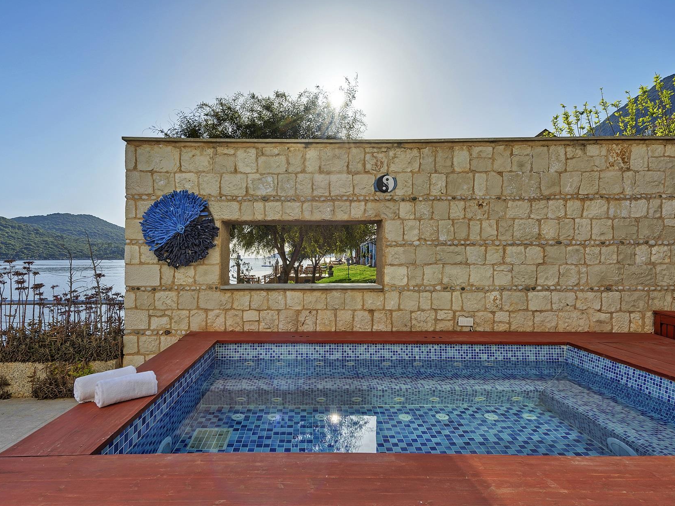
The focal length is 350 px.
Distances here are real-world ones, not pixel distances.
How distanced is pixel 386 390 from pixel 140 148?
14.3 feet

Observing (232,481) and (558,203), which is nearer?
(232,481)

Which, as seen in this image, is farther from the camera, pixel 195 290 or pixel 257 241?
pixel 257 241

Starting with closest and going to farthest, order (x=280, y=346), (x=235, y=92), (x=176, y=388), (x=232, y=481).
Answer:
(x=232, y=481), (x=176, y=388), (x=280, y=346), (x=235, y=92)

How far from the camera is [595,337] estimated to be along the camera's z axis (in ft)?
15.5

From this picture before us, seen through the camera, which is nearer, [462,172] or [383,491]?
[383,491]

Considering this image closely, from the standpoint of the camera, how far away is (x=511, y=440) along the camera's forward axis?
2.70 meters

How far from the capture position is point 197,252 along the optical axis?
4.56 m

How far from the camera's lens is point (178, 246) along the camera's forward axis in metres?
4.51

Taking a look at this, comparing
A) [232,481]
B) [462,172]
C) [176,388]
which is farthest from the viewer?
[462,172]

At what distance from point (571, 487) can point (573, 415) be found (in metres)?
1.97

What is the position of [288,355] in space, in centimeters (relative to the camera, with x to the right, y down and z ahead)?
(-63, 125, 417)

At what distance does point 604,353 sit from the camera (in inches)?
155

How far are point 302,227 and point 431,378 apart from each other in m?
5.40

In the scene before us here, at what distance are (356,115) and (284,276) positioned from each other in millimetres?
4434

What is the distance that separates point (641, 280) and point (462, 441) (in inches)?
164

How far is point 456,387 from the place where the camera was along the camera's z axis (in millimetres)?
3658

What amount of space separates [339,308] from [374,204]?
153 centimetres

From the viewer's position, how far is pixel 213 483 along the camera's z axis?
1350mm

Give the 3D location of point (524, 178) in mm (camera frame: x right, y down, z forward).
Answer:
(2513, -1007, 5066)

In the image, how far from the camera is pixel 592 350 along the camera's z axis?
4086mm

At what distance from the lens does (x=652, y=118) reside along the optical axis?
12.4 m

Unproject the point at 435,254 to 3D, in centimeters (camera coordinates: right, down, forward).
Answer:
(132, 2, 498)
